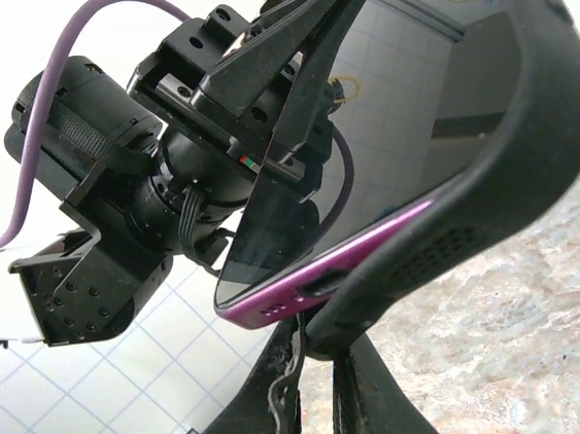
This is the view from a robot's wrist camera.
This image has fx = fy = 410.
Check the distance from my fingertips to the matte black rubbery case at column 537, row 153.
0.069 meters.
